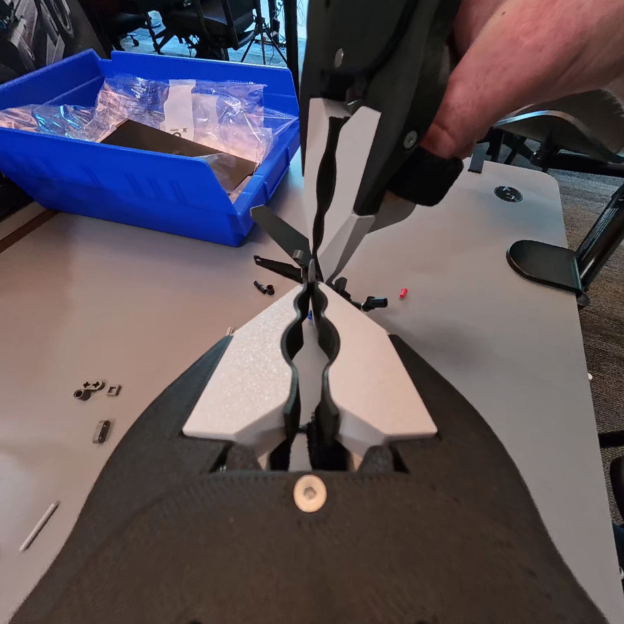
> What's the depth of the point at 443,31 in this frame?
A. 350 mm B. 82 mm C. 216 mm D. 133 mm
B.
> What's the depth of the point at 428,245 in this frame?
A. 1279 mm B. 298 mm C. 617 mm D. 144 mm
B.
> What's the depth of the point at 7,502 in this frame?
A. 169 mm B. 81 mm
A.
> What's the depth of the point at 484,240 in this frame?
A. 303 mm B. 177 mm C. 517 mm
A.
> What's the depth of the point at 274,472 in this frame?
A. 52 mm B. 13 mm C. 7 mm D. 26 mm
A.
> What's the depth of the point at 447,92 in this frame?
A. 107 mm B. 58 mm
A.
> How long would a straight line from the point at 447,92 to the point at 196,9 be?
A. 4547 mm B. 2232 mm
B.
